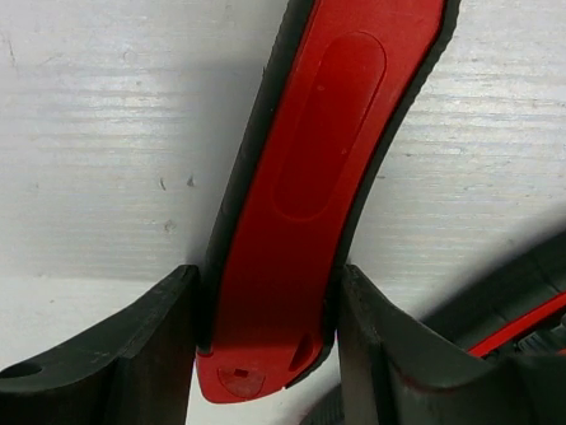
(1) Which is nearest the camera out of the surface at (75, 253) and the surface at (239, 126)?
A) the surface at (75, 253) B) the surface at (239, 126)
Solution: B)
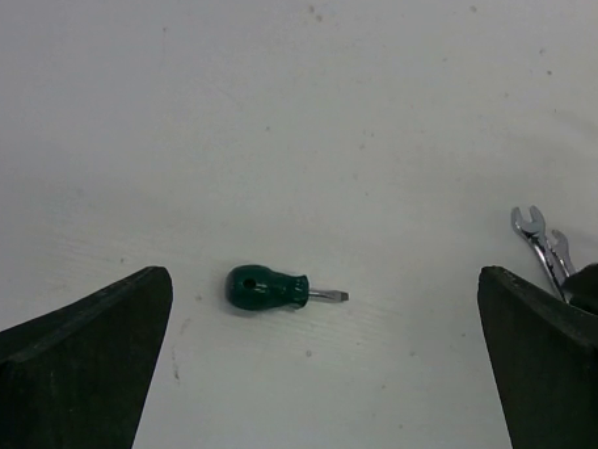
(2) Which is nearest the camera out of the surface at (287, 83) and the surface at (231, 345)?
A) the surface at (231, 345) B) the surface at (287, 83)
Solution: A)
